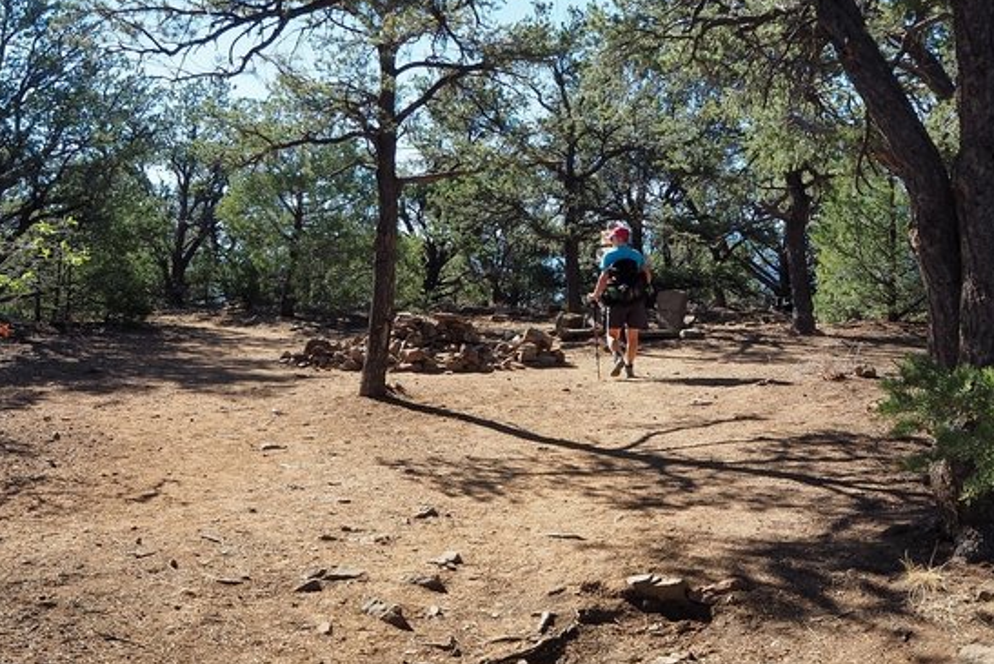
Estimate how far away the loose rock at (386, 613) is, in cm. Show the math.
Opposite edges: (363, 605), (411, 626)
Actual size ≈ 24.1 cm
Apparent size = √((411 - 363)² + (626 - 605)²) = 52 px
Focal length ≈ 950 px
Depth = focal length × actual size / apparent size = 950 × 24.1 / 52 = 440.3 cm
